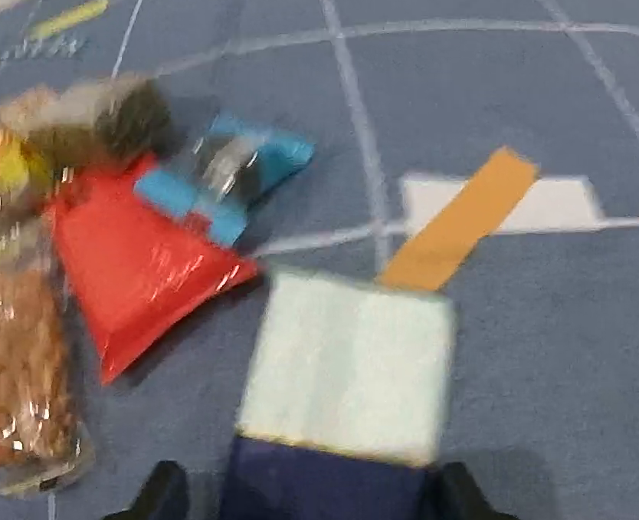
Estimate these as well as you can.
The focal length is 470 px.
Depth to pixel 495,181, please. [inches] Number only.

6.4

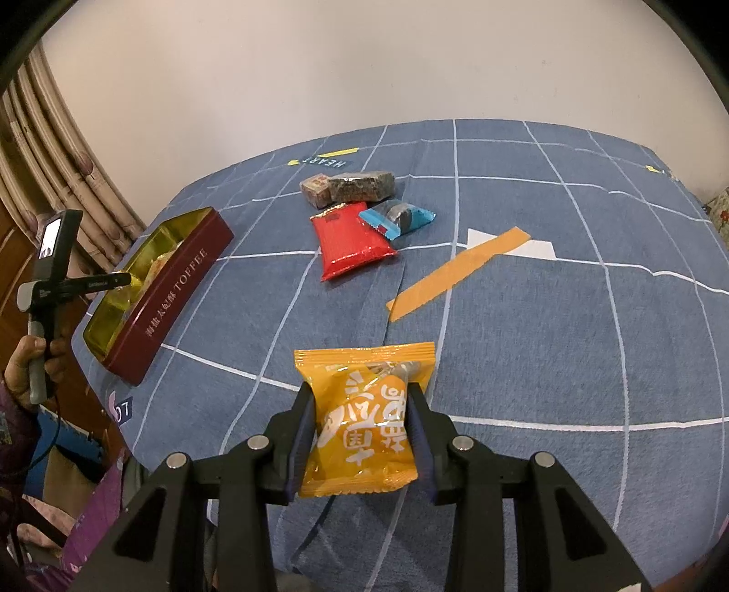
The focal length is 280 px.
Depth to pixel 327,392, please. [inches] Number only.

4.0

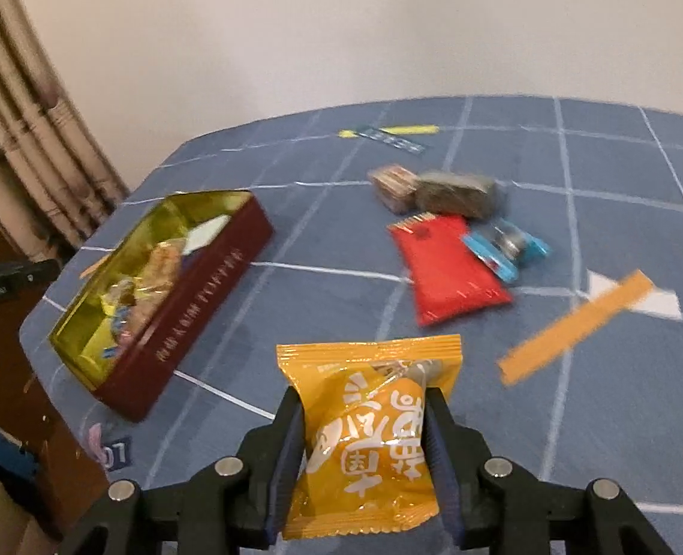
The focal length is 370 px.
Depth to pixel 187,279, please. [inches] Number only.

11.3

